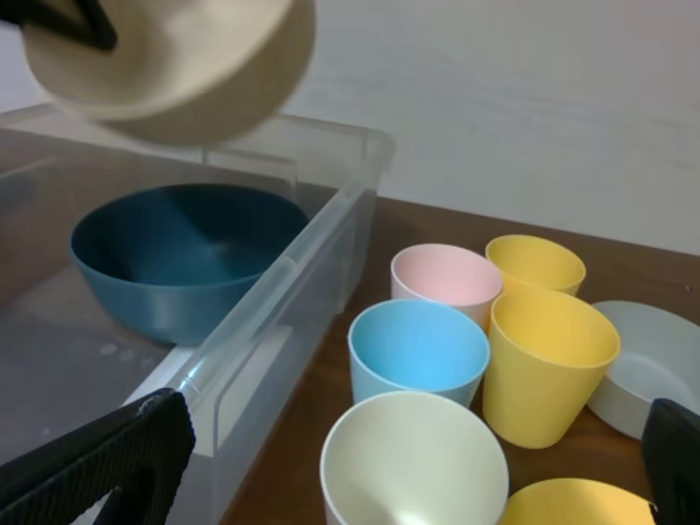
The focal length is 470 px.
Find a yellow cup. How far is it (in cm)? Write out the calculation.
Position in the image: (554, 340)
Edge pixels: (542, 446), (559, 294)
Apparent size = sqrt((559 - 542)^2 + (446 - 294)^2) = 153 px
Actual size ≈ 9.8 cm
Depth = focal length * actual size / apparent size = 470 * 9.8 / 153 = 30.1 cm
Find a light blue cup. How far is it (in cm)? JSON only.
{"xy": [419, 343], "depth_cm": 29.6}
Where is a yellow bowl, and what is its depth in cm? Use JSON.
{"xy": [554, 502], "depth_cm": 22.9}
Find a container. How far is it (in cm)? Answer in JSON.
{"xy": [50, 365], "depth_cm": 31.1}
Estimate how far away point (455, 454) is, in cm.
22.2
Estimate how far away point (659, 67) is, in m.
0.497
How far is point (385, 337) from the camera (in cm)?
28.8
